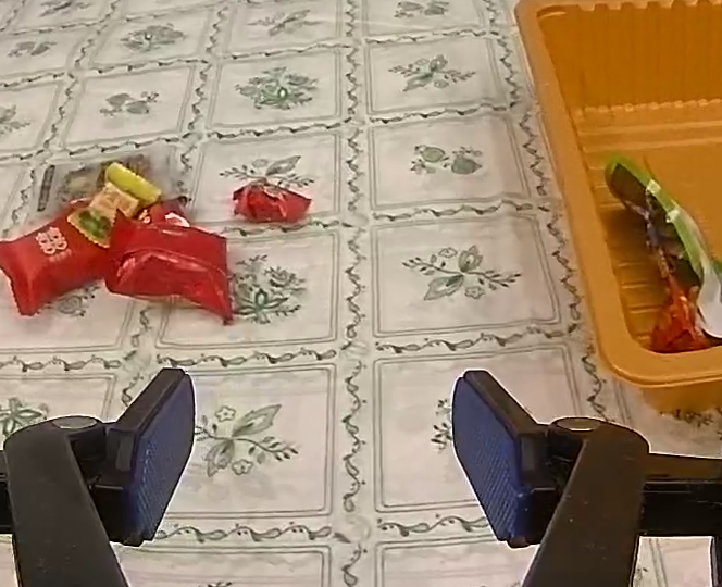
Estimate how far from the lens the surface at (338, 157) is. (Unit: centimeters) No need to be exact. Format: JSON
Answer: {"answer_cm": 45}
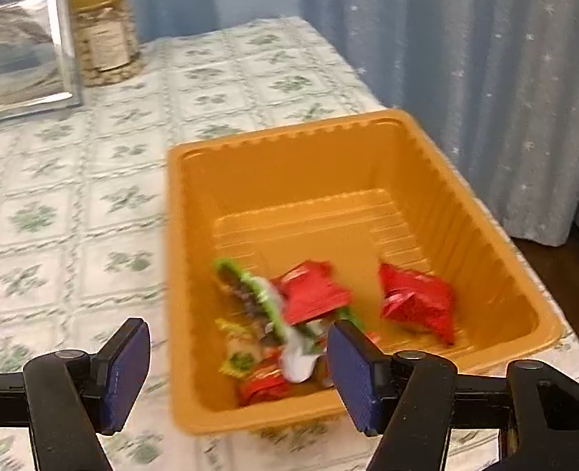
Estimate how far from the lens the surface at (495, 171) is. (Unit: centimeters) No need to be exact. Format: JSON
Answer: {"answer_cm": 136}
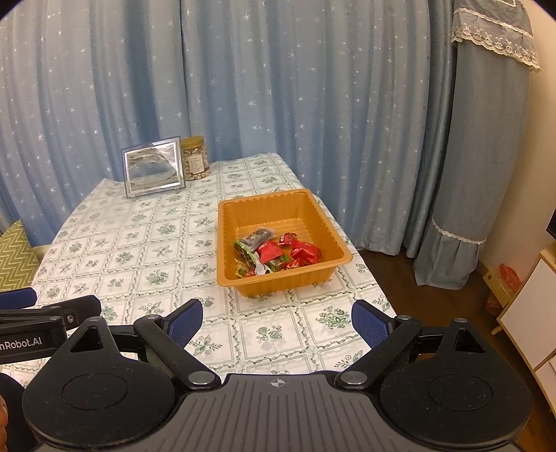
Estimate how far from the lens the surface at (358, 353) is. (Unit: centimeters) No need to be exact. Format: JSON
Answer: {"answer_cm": 33}
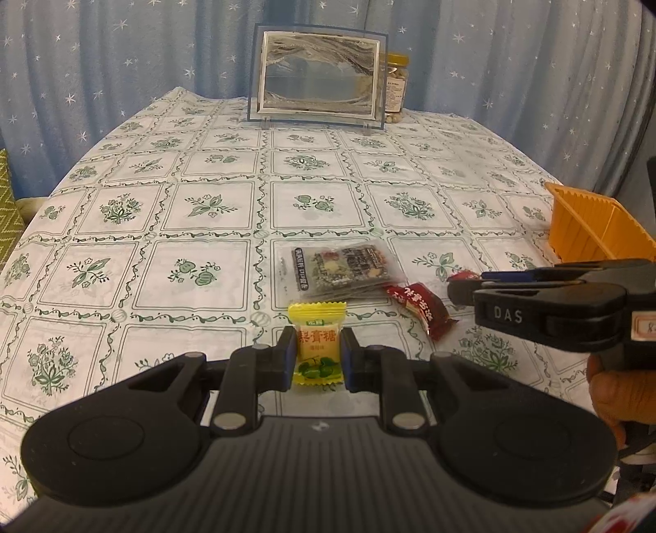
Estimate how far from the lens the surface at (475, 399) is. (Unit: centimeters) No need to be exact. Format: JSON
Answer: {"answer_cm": 6}
